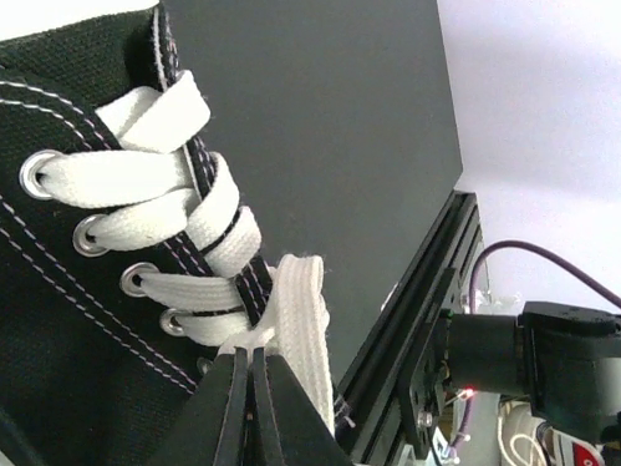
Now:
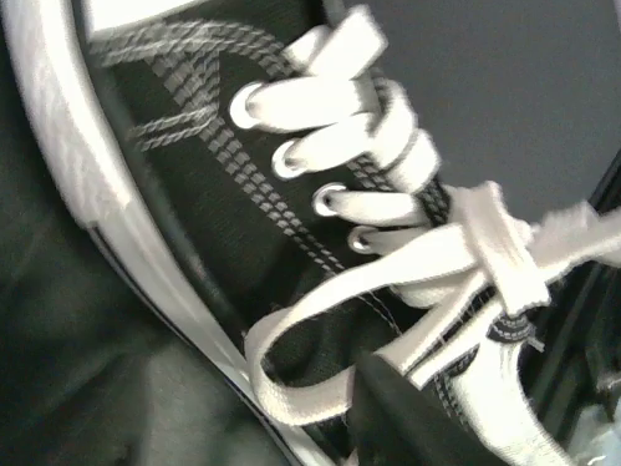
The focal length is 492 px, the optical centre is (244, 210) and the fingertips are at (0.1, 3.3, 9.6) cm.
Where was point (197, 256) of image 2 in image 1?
out of view
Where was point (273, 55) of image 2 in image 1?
[75, 119]
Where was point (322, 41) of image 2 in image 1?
[143, 107]
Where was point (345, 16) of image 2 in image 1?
[173, 81]
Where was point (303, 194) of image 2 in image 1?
[106, 275]
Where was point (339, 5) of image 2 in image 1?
[170, 65]
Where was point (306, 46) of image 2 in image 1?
[122, 111]
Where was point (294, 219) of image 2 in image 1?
[94, 302]
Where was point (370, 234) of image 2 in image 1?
[182, 318]
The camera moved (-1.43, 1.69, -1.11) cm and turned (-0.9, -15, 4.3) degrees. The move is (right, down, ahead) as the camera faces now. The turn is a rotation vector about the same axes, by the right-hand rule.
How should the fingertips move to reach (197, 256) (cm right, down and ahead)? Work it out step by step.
Same point in image 1: out of view, so can't triangulate
Depth ~ 10.6 cm
Right of the camera = (x - centre x) * depth / focal length = (197 - 244) * 10.6 / 492 = -1.0 cm
Down from the camera = (y - centre y) * depth / focal length = (256 - 210) * 10.6 / 492 = 1.0 cm
From the fingertips = (right, down, depth) - fingertips = (-1.0, 1.0, 10.6) - (0.1, 3.3, 9.6) = (-1.1, -2.3, 1.0) cm
If I closed now, would that point be between the fingertips? no
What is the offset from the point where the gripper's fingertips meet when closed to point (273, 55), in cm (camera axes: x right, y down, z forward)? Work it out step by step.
Same point in image 1: (75, 119)
Lens distortion: small
Corrected for the turn = (75, 119) rotated by (0.9, 15, -4.3) degrees = (203, 124)
Disparity in x = 203 - 273 = -70 px
Pixels from centre = 203 - 244 = -41 px
Depth = (focal length * move right - pixels from centre * move ahead) / disparity = (492 * (-1.43) - (-41) * (-1.11)) / (-70) = (-703.56 - 45.51) / (-70) = -749.07 / (-70) = 10.7 cm
Right of the camera = (x - centre x) * depth / focal length = (273 - 244) * 10.7 / 492 = 0.6 cm
Down from the camera = (y - centre y) * depth / focal length = (55 - 210) * 10.7 / 492 = -3.4 cm
From the fingertips = (right, down, depth) - fingertips = (0.6, -3.4, 10.7) - (0.1, 3.3, 9.6) = (0.5, -6.7, 1.1) cm
If I closed now, would that point be between the fingertips? no
